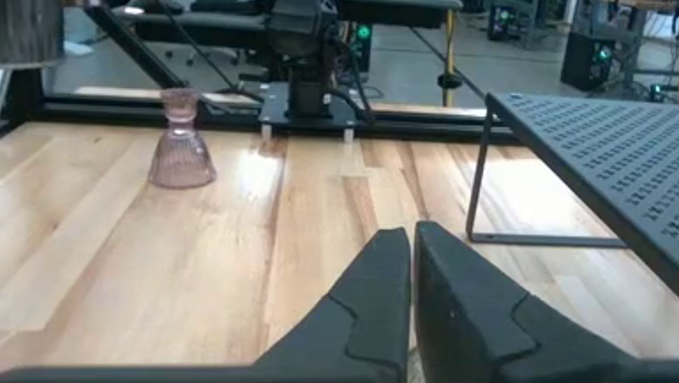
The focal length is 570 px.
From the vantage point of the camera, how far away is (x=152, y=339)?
0.372m

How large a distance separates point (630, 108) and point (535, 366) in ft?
1.477

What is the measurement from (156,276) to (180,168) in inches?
6.70

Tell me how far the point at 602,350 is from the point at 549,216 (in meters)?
0.537

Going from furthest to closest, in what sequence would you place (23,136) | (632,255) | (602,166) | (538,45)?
1. (538,45)
2. (23,136)
3. (632,255)
4. (602,166)

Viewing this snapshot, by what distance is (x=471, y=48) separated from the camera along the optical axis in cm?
409.9

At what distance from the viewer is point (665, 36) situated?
11.355 feet

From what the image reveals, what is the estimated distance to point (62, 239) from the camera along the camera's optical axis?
47.4 centimetres

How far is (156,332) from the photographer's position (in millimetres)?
377

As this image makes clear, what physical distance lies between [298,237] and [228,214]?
0.253 ft

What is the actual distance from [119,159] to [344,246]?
29.2 cm

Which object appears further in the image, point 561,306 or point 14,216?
point 14,216

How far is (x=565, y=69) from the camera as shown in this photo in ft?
11.717

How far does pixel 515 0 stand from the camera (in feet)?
13.218

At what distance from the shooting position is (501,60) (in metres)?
3.815

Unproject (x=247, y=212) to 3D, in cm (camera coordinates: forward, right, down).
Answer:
(54.0, -8.5, 1.9)

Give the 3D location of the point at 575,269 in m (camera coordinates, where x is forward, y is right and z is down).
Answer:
(0.480, 0.199, 0.065)

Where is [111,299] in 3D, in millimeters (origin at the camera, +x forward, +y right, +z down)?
(407, -157, 73)

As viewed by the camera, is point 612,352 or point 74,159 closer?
point 612,352

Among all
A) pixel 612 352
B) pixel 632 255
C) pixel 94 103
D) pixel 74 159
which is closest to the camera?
pixel 612 352

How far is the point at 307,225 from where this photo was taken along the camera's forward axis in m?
0.524

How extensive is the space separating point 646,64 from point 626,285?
3526mm

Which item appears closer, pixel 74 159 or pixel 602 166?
pixel 602 166
